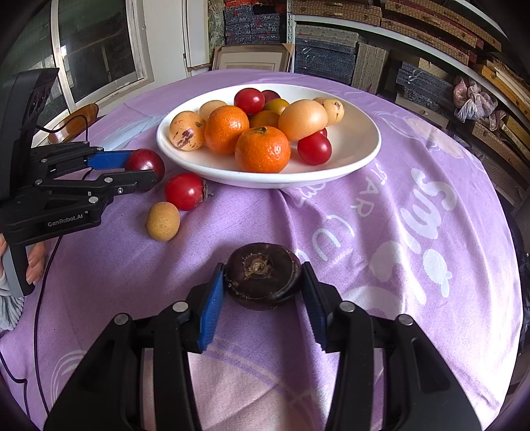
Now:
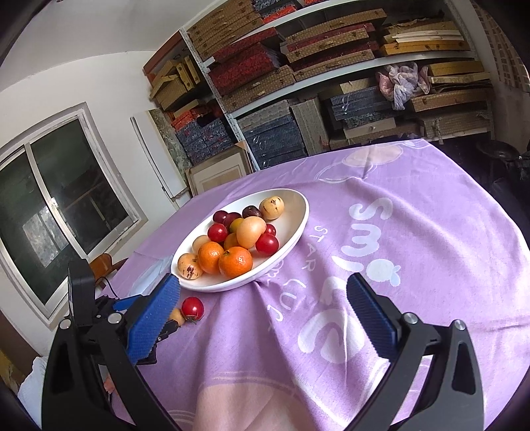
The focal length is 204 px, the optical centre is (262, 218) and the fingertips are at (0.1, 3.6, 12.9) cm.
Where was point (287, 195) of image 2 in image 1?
[350, 109]
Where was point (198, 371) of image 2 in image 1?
[146, 305]
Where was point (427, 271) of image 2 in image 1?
[469, 298]
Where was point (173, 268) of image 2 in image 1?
[161, 127]
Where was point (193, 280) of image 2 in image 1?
[183, 152]
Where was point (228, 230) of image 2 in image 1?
[264, 105]
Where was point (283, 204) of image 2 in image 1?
[343, 115]
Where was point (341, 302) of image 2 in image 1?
[402, 288]
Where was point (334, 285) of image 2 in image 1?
[398, 257]
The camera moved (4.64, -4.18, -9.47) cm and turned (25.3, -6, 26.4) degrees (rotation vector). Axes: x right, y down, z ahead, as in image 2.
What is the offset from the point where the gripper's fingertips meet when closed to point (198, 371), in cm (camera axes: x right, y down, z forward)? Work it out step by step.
Same point in image 1: (146, 305)
Lens distortion: too large to triangulate
Depth ~ 16.9 cm
Right of the camera ~ -7.1 cm
Down from the camera ~ 16.9 cm
Offset = (right, down, depth) - fingertips = (-7.1, 16.9, 16.9) - (0.1, 3.6, 12.9) = (-7.2, 13.3, 4.0) cm
Would closing now pinch that exact spot? no
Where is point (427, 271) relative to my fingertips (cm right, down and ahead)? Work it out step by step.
Same point in image 1: (469, 298)
Lens distortion: too large to triangulate
Depth ~ 15.1 cm
Right of the camera ~ 16.7 cm
Down from the camera ~ 5.4 cm
Offset = (right, down, depth) - fingertips = (16.7, 5.4, 15.1) - (0.1, 3.6, 12.9) = (16.6, 1.8, 2.2) cm
Would closing now pinch that exact spot? no
